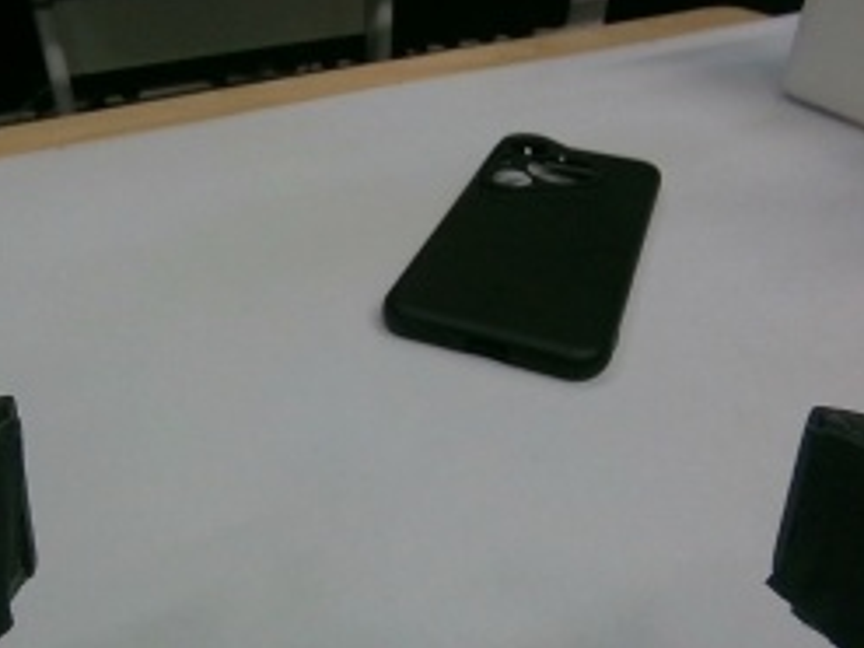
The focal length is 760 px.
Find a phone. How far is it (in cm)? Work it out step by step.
Position in the image: (508, 292)
Edge pixels: (439, 225), (631, 279)
Apparent size = √((631 - 439)² + (279 - 225)²) = 199 px
Actual size ≈ 7.4 cm
Distance = focal length × actual size / apparent size = 760 × 7.4 / 199 = 28.3 cm
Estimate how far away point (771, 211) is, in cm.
33.1
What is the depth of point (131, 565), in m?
0.190
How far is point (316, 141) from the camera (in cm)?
39.0
